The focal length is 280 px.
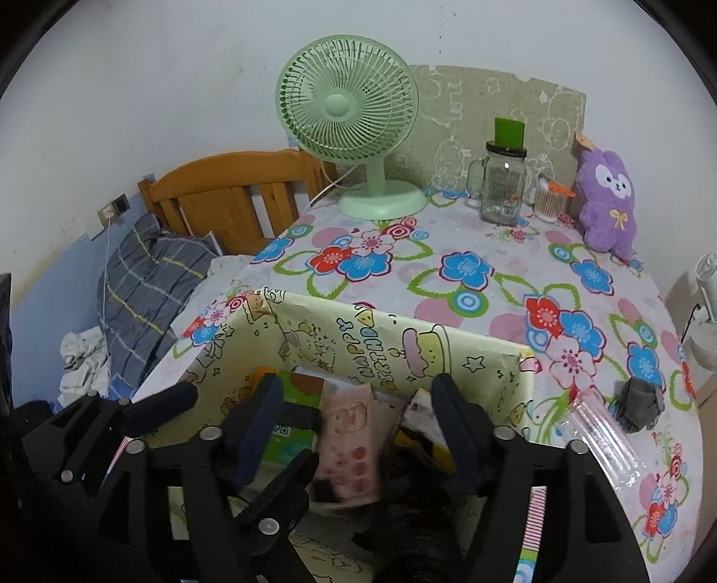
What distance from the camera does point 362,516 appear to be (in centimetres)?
13.7

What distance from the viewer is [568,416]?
0.179 metres

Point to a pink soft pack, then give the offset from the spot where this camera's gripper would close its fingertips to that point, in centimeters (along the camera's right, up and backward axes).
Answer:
(353,443), offset (-0.3, -5.4, -3.8)

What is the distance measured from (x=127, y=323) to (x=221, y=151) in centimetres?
62.3

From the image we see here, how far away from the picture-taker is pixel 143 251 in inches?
32.68

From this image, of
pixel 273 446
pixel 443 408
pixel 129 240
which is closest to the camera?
pixel 443 408

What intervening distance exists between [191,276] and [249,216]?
265 mm

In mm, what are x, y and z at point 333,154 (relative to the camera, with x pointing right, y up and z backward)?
(-36, 241, -388)

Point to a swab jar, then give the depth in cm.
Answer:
[549, 202], 40.2 cm

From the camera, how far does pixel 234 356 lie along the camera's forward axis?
182 mm

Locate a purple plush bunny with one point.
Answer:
(609,202)

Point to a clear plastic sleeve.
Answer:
(601, 435)

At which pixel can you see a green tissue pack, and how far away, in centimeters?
(291, 443), 15.7 centimeters

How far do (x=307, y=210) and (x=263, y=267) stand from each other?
7.68 inches

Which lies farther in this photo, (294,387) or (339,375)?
(339,375)

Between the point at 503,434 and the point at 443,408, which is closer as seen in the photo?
the point at 503,434

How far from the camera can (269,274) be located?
390 mm

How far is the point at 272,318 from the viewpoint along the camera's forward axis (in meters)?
0.208

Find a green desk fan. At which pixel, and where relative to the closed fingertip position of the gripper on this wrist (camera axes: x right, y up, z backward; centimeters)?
(353, 125), offset (-0.5, 29.2, -20.0)

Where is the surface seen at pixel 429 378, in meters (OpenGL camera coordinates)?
(0.049, -0.048, -0.178)

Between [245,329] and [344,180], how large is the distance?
55.4 cm

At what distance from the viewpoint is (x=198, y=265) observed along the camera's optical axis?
78.2 centimetres

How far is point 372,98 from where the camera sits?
0.294 metres
